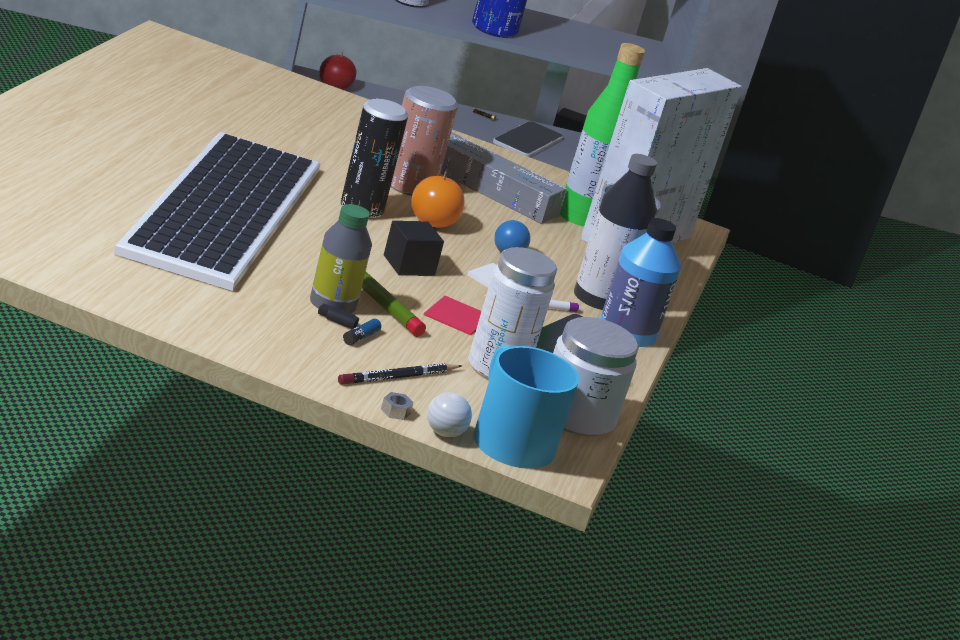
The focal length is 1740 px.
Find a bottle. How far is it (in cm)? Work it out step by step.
Pixel: (598, 136)
Edge pixels: (567, 220), (630, 44)
Apparent size = √((630 - 567)² + (220 - 44)²) = 187 px
Real size ≈ 23.6 cm
Distance = focal length × real size / apparent size = 1740 × 23.6 / 187 = 219.6 cm
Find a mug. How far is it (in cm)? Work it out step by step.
Pixel: (522, 410)
Edge pixels: (505, 463), (541, 349)
Apparent size = √((541 - 505)² + (463 - 349)²) = 120 px
Real size ≈ 11.8 cm
Distance = focal length × real size / apparent size = 1740 × 11.8 / 120 = 171.1 cm
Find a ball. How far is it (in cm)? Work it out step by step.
Pixel: (449, 414)
Edge pixels: (427, 414), (471, 414)
Apparent size = 471 - 427 = 44 px
Real size ≈ 4.2 cm
Distance = focal length × real size / apparent size = 1740 × 4.2 / 44 = 166.1 cm
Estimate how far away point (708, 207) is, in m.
4.00
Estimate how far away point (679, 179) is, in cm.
213.8
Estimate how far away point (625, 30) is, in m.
3.97
